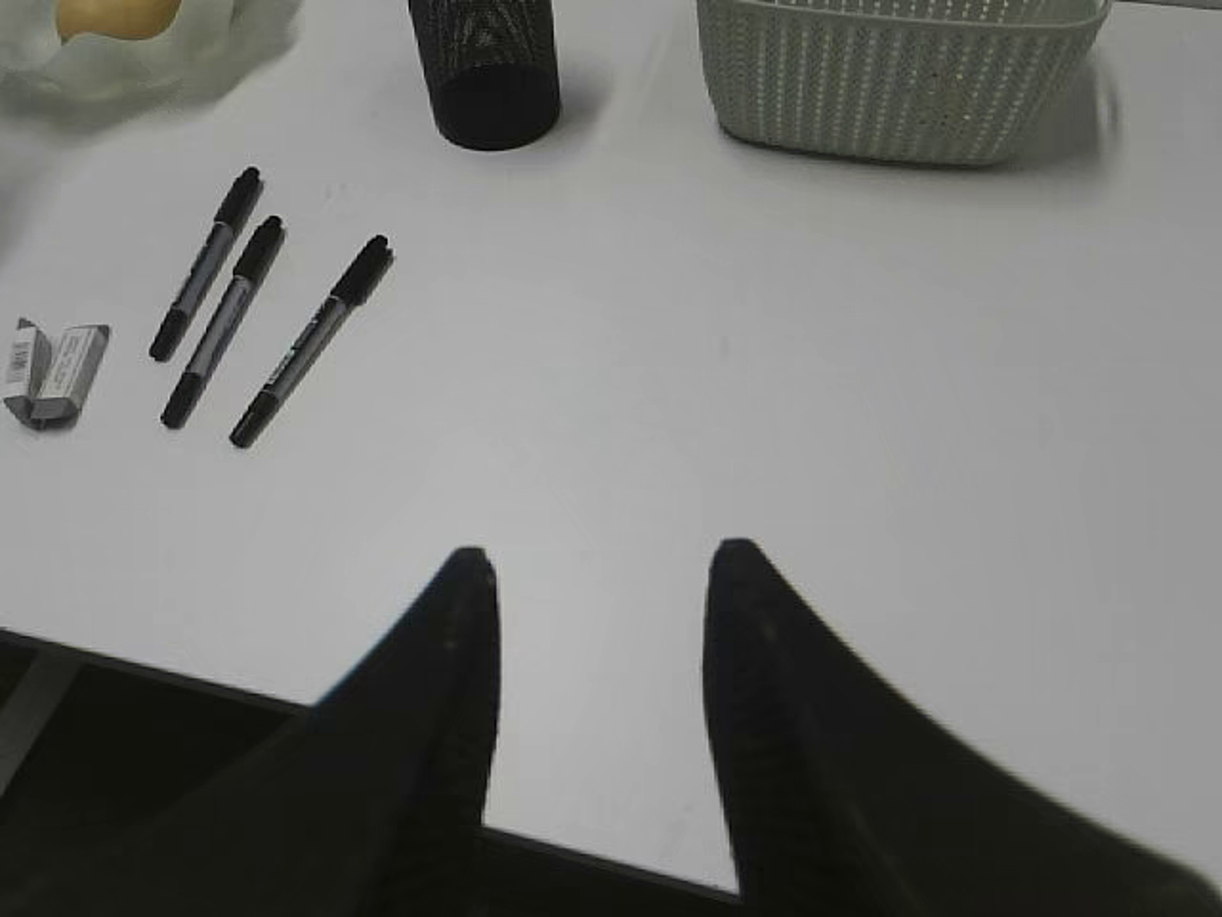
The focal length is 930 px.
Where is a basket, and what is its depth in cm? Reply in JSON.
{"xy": [898, 65], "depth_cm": 44.3}
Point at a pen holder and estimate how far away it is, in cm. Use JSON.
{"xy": [482, 79], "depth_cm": 49.3}
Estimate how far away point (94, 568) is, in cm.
38.2
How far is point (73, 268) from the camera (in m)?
0.49
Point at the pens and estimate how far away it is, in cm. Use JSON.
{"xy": [222, 318], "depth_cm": 45.0}
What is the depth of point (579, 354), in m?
0.43
